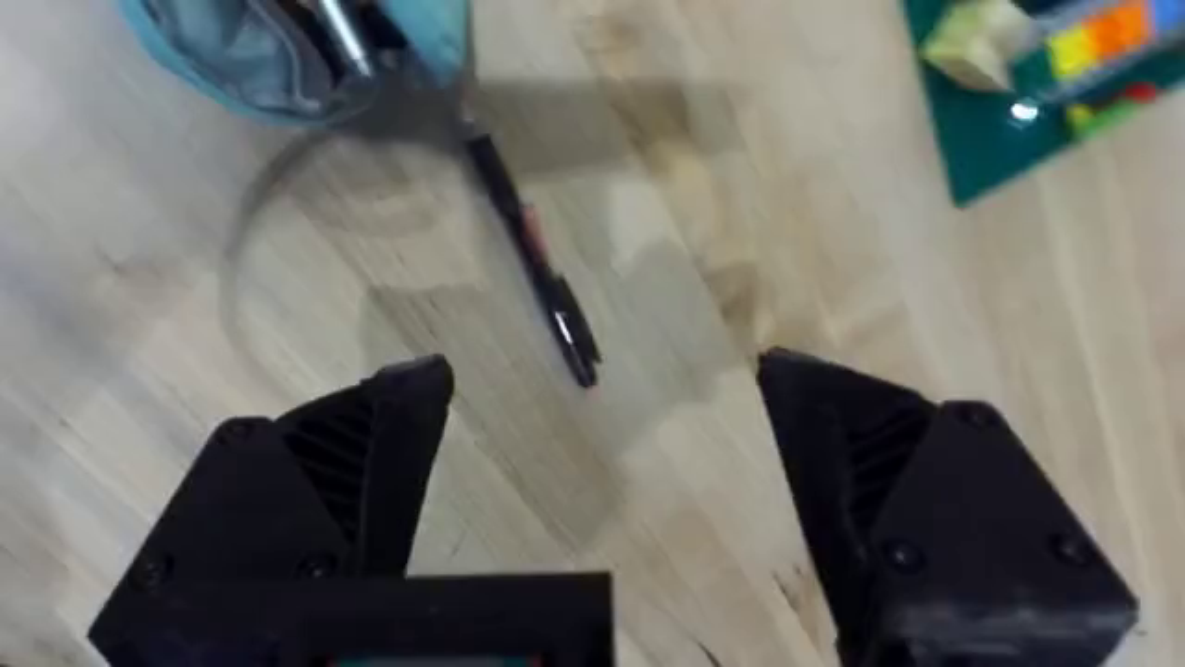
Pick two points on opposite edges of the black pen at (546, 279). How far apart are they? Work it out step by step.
Physical size ≈ 13.8 cm
Edges: (464, 110), (596, 383)
Size in the image = √((596 - 464)² + (383 - 110)²) = 303 px
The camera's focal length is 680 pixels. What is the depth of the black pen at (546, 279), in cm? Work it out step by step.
Distance from the camera = focal length × physical size / size in the image = 680 × 13.8 / 303 = 31.0 cm
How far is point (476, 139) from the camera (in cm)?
28.4
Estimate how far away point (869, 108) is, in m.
0.33
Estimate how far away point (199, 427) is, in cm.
30.2
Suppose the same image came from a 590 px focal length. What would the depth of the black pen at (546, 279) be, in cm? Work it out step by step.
Distance from the camera = focal length × physical size / size in the image = 590 × 13.8 / 303 = 26.9 cm
